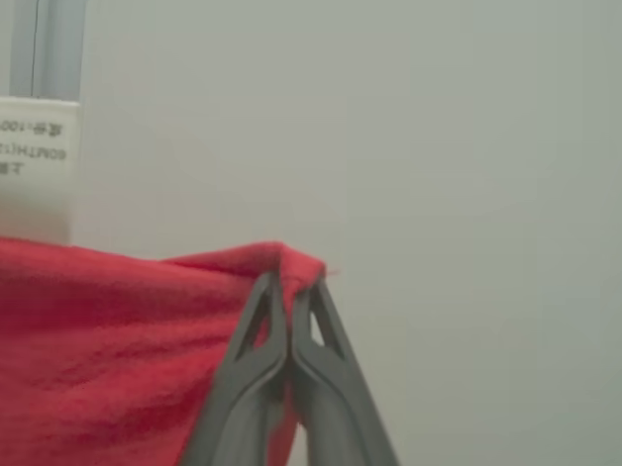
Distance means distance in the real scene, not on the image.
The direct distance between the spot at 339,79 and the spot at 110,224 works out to twenty-two centimetres.
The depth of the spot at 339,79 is thirty-nine centimetres.
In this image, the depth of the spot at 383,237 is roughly thirty-nine centimetres.
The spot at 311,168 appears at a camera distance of thirty-nine centimetres.
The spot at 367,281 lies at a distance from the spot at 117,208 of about twenty-one centimetres.
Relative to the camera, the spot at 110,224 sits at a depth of thirty-nine centimetres.
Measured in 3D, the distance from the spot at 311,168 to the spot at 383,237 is eight centimetres.
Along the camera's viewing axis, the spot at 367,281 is thirty-nine centimetres out.
